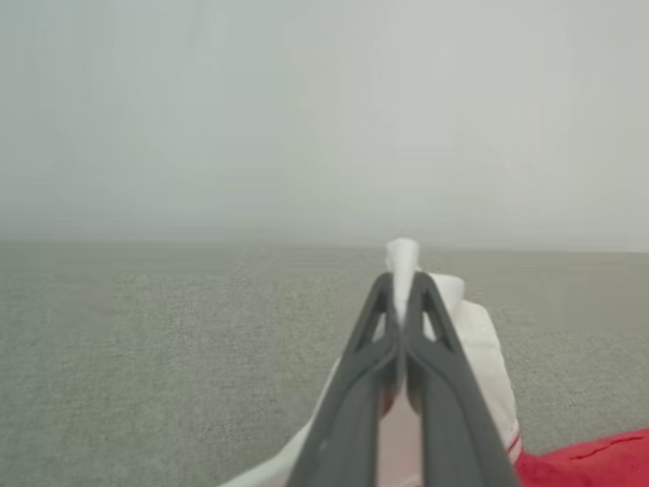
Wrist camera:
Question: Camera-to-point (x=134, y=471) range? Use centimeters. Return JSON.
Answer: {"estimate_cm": 18.0}

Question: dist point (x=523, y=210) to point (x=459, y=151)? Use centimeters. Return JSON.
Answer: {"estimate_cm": 15.3}

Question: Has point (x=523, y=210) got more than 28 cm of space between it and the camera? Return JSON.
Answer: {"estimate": true}

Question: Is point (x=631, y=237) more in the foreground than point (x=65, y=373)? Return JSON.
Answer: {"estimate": false}

